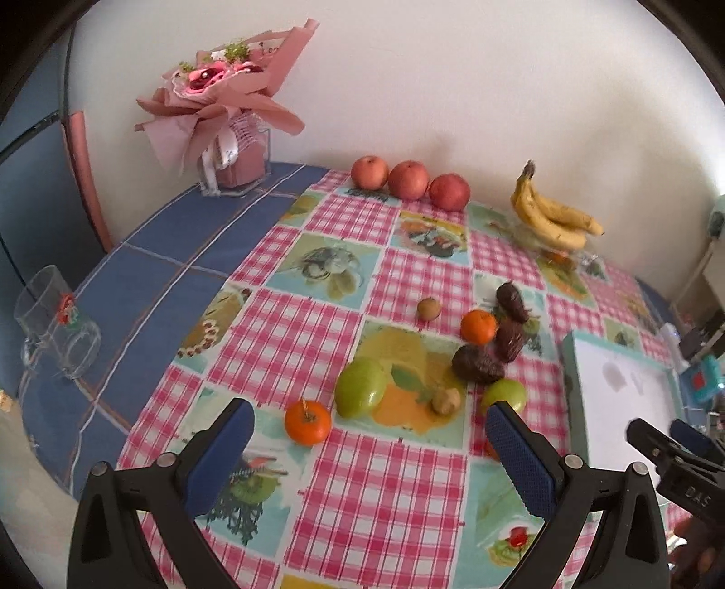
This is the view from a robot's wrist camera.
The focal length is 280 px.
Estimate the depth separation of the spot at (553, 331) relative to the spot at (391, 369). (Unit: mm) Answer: The camera's distance to the spot at (553, 331) is greater than its distance to the spot at (391, 369) by 56mm.
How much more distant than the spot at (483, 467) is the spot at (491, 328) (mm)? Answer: The range offset of the spot at (491, 328) beyond the spot at (483, 467) is 67mm.
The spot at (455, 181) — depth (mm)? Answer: In camera coordinates, the spot at (455, 181) has a depth of 438mm.
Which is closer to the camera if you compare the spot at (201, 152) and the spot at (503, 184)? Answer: In the comparison between the spot at (201, 152) and the spot at (503, 184), the closer to the camera is the spot at (201, 152).
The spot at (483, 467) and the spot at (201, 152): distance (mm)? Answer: The spot at (201, 152) lies at a distance from the spot at (483, 467) of about 505mm.
